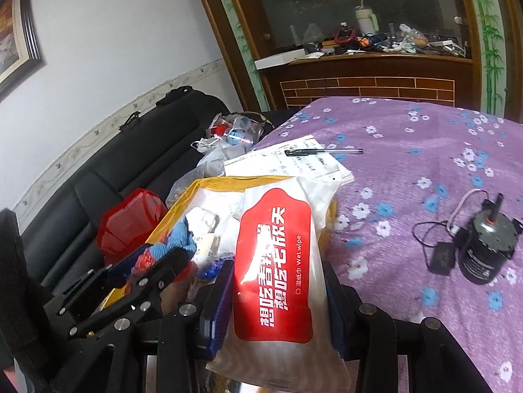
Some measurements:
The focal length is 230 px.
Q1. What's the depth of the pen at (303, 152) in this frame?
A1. 40.9 centimeters

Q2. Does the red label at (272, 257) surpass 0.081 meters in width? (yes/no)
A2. no

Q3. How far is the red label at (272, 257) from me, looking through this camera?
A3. 10.4 centimeters

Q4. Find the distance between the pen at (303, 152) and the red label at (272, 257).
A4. 33.3 centimeters

